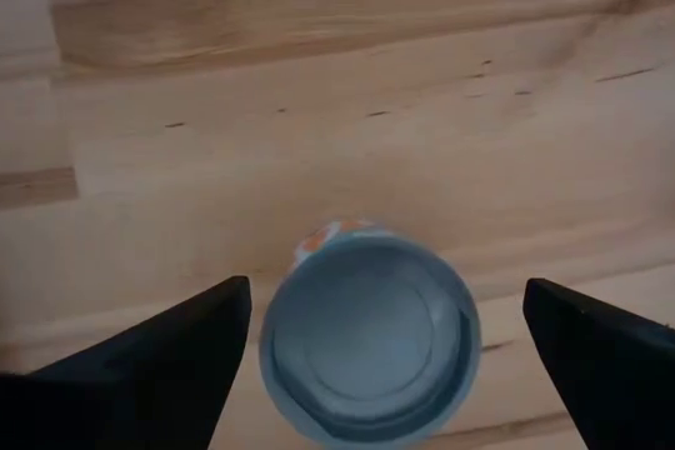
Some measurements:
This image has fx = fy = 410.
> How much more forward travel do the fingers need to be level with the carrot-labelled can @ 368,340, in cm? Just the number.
0.8
